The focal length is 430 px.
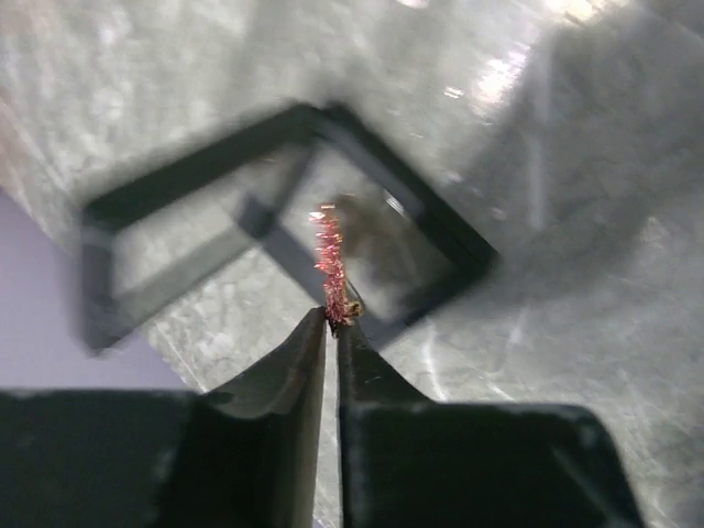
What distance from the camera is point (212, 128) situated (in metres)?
0.17

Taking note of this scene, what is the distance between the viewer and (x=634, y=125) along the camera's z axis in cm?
9.1

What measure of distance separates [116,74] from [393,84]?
0.431ft

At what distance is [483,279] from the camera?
133 mm

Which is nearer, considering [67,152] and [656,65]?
[656,65]

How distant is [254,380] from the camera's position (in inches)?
3.31

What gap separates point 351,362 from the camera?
0.310 ft

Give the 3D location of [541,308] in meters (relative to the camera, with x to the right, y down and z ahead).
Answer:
(0.057, 0.012, 0.128)

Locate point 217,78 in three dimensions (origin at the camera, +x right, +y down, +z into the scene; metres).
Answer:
(-0.047, -0.066, 0.150)

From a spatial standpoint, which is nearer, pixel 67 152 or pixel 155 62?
pixel 155 62

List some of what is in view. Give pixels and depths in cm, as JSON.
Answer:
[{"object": "brooch", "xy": [329, 262], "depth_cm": 14.3}]

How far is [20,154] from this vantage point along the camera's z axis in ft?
0.92

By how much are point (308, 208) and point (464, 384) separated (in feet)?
0.29

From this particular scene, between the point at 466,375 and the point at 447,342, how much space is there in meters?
0.02

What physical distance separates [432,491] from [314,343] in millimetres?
79

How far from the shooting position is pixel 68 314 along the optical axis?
353mm

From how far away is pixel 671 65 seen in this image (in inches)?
3.25
